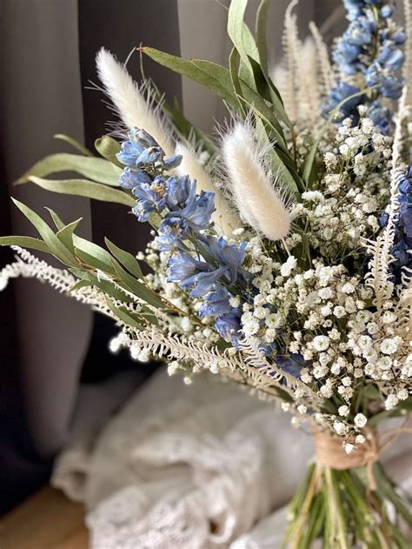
Input: I need to know: is the white fluffy grass plume at (254, 184) nearer the camera than the eucalyptus leaf at (84, 190) is?
Output: Yes.
Input: Is distance camera to the white dried fern leaf at (388, 233) smaller than 29 in?
Output: Yes.
Input: please estimate depth for the twine knot
In inches, please.
Output: 25.1 in.
Input: quick check: the spot at pixel (98, 467) or the spot at pixel (225, 214) closer to cam?
Output: The spot at pixel (225, 214).
Input: Depth of the spot at pixel (67, 99) from the viewer, in inches?
Output: 26.8 in.
